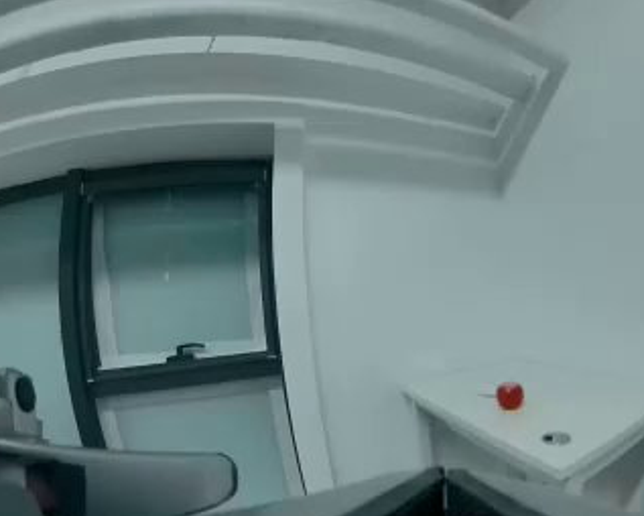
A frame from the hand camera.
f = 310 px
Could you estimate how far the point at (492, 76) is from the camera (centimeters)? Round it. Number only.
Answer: 109
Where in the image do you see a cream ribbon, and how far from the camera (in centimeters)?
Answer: Not in this picture.
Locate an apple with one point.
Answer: (508, 397)
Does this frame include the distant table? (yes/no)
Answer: Yes.
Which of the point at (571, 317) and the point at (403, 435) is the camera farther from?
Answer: point at (403, 435)
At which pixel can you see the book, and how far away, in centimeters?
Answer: No book in view.
